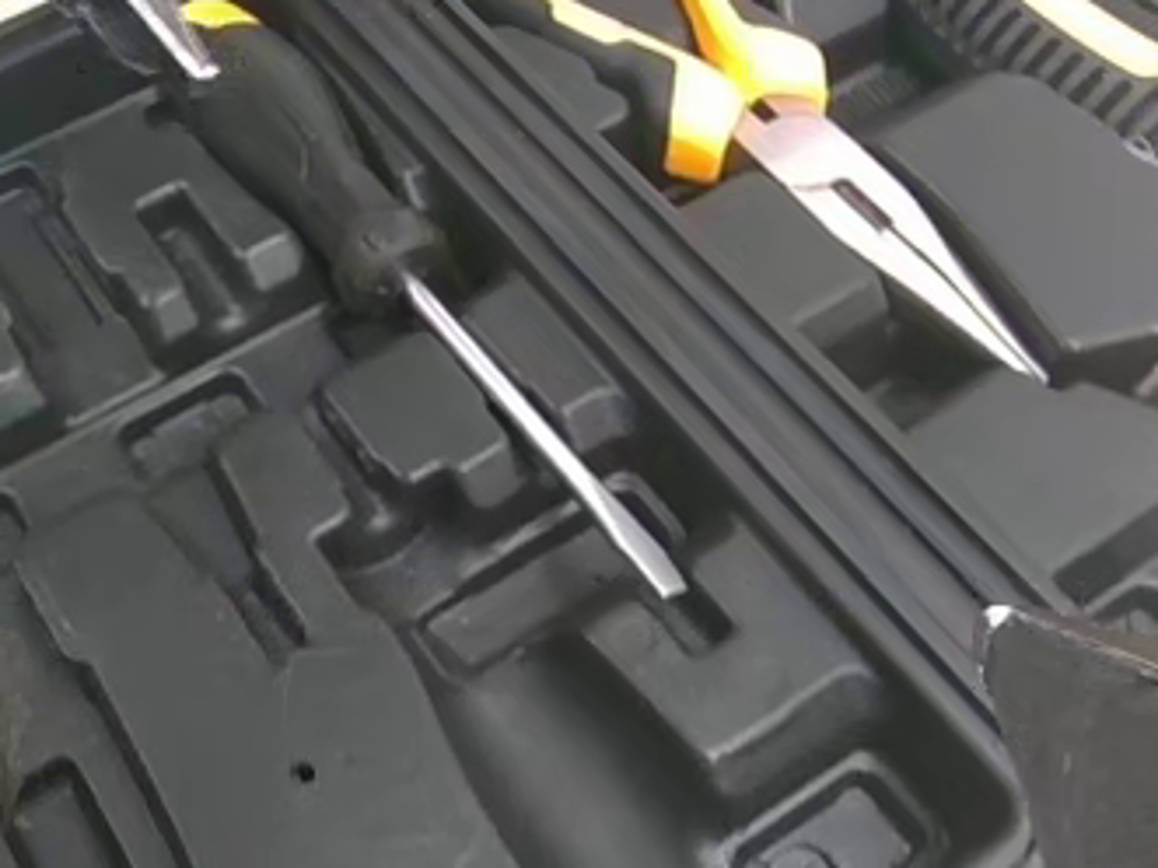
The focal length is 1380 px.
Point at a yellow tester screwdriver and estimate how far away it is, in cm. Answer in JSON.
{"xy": [757, 85], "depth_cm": 25.5}
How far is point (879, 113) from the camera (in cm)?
26.4
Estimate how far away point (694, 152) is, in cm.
25.4
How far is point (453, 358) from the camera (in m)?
0.235
